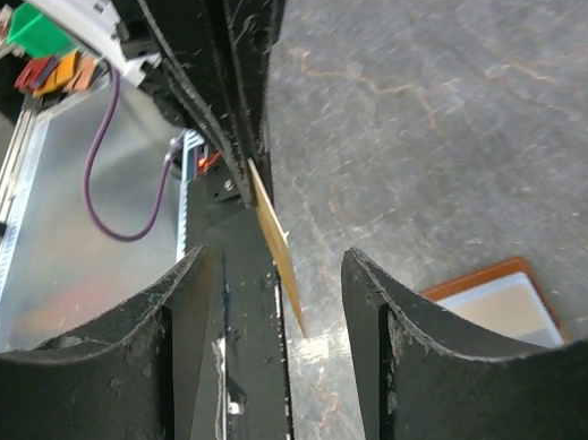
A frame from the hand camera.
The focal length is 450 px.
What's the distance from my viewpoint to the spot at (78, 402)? 5.1 cm
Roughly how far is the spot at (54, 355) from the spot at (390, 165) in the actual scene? 39.8 cm
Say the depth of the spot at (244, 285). 45.0 cm
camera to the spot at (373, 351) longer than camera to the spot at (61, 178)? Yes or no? no
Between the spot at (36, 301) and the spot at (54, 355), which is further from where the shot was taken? the spot at (36, 301)
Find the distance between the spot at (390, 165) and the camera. 43.2 cm
